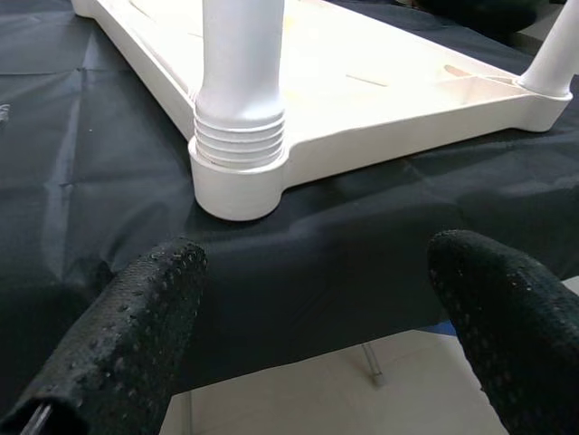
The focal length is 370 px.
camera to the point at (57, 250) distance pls 15.7 cm.
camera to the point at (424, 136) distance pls 22.5 cm.
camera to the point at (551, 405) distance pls 5.8 cm.
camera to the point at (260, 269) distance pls 17.1 cm.
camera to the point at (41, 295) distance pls 14.3 cm.
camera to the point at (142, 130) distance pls 24.3 cm.
